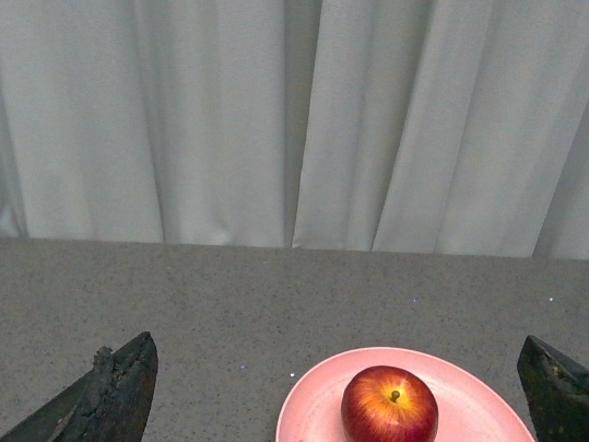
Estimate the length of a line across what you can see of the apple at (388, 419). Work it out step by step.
Physical span: about 7.7 cm
Edge pixels: (341, 419), (437, 419)
Span in pixels = 437 - 341 = 96 px
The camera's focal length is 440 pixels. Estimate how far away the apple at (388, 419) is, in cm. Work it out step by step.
Depth = focal length * physical span / span in pixels = 440 * 7.7 / 96 = 35.3 cm
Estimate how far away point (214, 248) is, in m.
0.670
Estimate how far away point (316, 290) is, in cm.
59.7
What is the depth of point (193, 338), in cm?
50.4
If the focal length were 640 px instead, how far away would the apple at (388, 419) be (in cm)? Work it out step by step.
Depth = focal length * physical span / span in pixels = 640 * 7.7 / 96 = 51.3 cm
